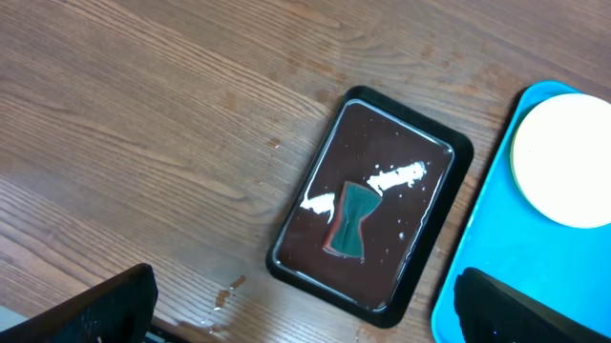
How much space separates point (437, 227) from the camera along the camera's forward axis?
411 millimetres

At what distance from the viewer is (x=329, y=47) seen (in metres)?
0.45

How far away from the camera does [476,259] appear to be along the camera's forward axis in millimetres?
429

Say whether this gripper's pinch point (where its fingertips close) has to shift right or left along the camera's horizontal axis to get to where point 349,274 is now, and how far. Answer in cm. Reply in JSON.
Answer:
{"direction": "right", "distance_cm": 5.9}

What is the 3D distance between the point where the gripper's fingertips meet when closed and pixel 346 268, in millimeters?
340

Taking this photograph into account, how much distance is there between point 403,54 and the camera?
0.45m

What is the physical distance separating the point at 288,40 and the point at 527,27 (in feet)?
1.19

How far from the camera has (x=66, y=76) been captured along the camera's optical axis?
1.395 ft

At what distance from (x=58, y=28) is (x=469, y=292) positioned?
57.4cm

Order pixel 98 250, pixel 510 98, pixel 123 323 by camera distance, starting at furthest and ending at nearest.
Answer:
pixel 510 98 > pixel 98 250 > pixel 123 323

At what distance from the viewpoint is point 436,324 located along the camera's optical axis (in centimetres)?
41.5

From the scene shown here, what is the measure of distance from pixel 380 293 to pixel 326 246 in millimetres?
97

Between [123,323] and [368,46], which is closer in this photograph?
[123,323]

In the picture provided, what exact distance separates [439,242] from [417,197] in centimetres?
7.0

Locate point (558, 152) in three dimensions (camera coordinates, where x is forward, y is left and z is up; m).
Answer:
(0.444, -0.363, 0.028)

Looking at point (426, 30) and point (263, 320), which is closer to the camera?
point (263, 320)

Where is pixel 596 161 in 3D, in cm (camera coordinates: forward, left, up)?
(44.5, -41.9, 1.6)

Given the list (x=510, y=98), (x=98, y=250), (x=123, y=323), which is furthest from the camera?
(x=510, y=98)

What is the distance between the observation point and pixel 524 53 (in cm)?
46.1

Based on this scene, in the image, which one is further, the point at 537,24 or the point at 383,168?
the point at 537,24

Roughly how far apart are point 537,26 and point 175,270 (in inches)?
24.98

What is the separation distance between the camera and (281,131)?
43.3 centimetres

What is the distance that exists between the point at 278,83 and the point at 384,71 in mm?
154

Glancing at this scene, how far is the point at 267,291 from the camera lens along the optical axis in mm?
414

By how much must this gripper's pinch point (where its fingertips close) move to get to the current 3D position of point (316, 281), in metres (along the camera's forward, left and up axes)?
(0.318, -0.014, -0.112)

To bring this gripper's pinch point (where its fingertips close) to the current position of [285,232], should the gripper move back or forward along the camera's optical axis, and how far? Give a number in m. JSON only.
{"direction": "forward", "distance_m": 0.322}

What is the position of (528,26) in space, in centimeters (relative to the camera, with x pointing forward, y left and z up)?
(46.6, -33.6, 22.3)
